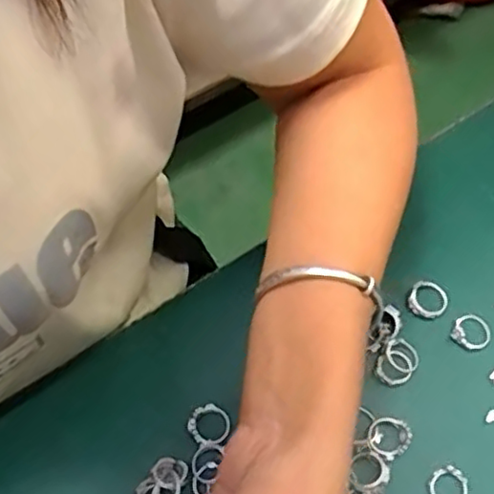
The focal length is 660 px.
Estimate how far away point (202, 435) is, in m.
0.35
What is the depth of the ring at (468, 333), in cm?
37.8
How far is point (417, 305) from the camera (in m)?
0.38
